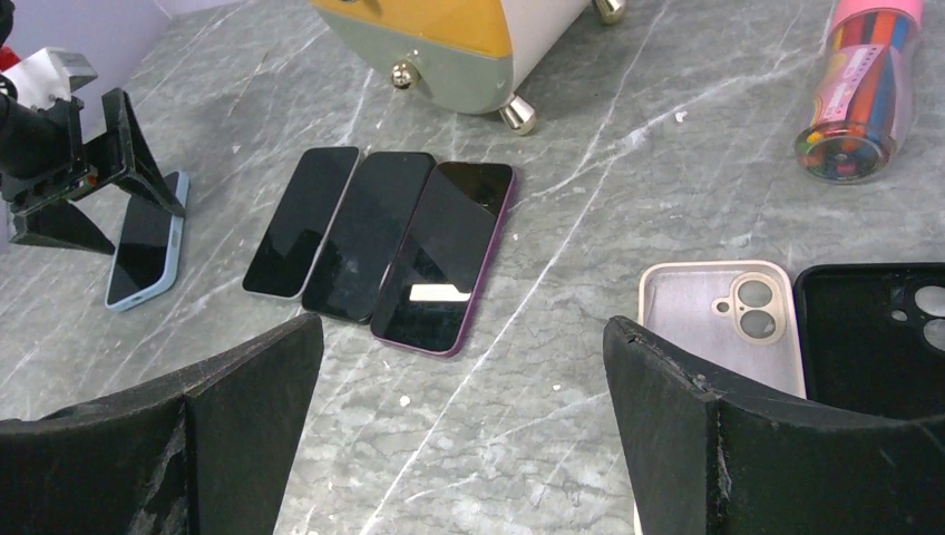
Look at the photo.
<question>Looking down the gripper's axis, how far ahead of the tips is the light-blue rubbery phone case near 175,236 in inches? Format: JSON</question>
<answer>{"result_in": 9.4}</answer>
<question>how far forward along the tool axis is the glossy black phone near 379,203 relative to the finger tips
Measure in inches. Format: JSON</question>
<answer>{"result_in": 8.0}</answer>
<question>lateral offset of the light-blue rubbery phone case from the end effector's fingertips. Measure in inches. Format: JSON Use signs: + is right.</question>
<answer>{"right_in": -11.5}</answer>
